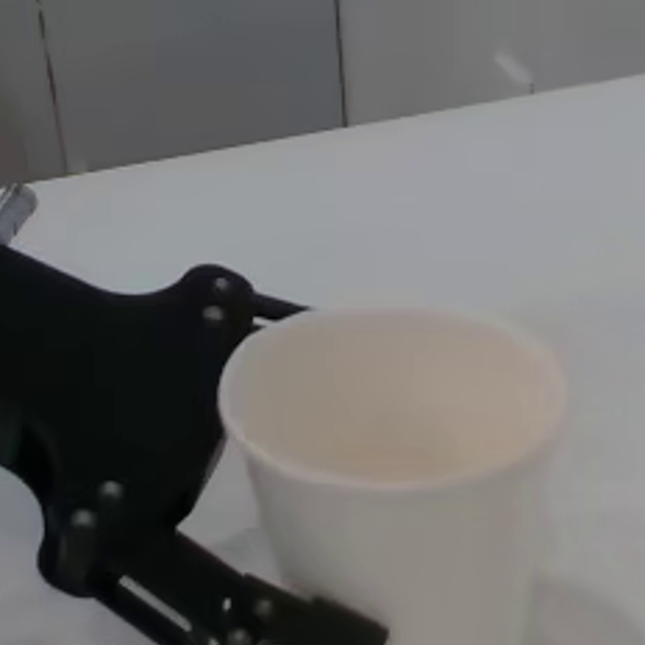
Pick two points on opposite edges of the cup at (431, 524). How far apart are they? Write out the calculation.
Physical span ≈ 6.3 cm
Opposite edges: (265, 524), (546, 524)
Span in pixels = 546 − 265 = 281 px
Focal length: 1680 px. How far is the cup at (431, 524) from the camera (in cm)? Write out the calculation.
Distance = focal length × physical span ÷ span in pixels = 1680 × 6.3 ÷ 281 = 37.7 cm
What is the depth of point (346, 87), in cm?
182.1
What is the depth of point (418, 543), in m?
0.355
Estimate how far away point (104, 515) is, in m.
0.352
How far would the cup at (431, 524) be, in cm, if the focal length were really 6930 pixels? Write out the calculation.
Distance = focal length × physical span ÷ span in pixels = 6930 × 6.3 ÷ 281 = 155.4 cm
